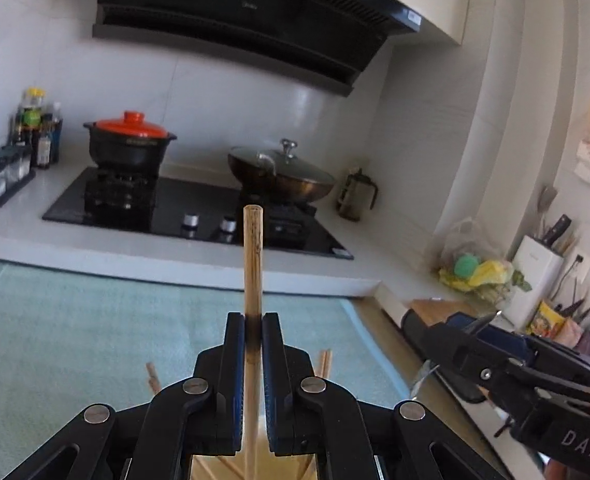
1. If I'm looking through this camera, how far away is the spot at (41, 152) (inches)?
27.8 inches
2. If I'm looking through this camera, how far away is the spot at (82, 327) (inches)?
15.4 inches
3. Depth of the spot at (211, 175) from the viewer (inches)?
42.3 inches
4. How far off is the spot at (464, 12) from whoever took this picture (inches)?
29.1 inches
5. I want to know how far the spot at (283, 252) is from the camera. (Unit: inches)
29.0 inches
